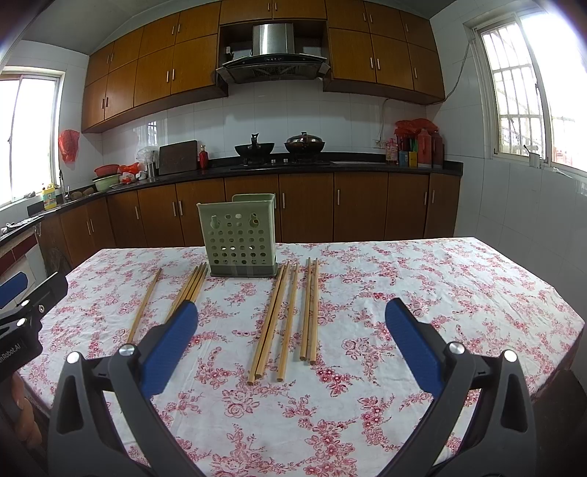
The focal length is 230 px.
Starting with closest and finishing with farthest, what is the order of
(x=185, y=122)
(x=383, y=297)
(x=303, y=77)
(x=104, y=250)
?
(x=383, y=297), (x=104, y=250), (x=303, y=77), (x=185, y=122)

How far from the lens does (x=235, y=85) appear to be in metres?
1.68

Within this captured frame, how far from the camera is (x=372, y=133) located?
1872mm

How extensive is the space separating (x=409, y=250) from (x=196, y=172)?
1.70 metres

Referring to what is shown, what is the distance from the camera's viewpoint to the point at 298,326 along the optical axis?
0.28m

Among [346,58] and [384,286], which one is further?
[346,58]

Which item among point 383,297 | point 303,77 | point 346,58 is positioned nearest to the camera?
point 383,297

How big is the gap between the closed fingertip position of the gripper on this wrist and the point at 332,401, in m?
0.13

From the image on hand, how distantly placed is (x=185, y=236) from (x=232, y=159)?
0.82 metres

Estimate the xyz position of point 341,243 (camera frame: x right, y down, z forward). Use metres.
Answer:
(0.120, 0.011, 0.544)

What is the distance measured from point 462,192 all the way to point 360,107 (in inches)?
47.41

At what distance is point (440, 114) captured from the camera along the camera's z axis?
1.56 metres

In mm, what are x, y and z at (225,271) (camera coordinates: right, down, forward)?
(-125, 60, 406)

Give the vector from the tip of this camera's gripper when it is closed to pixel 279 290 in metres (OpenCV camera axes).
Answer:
(-0.022, 0.046, 0.228)

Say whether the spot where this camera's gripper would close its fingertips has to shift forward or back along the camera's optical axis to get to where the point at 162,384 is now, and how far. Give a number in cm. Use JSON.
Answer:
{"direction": "back", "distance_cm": 6.6}

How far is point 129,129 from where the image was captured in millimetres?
1729

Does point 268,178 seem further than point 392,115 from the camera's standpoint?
No

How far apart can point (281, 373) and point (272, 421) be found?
2.27 inches

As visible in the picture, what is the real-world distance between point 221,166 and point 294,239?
0.96 metres

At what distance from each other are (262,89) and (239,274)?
1941mm

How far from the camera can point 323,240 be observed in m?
1.64

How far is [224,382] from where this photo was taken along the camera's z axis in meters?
0.20

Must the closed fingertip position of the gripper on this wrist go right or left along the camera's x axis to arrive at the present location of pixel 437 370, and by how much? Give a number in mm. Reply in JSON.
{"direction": "right", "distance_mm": 50}

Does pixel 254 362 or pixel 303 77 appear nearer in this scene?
pixel 254 362

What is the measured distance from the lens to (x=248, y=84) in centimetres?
168.5

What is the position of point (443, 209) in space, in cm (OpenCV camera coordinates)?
(126.1, -25.1, 156.9)

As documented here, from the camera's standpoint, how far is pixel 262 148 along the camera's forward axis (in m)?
1.54
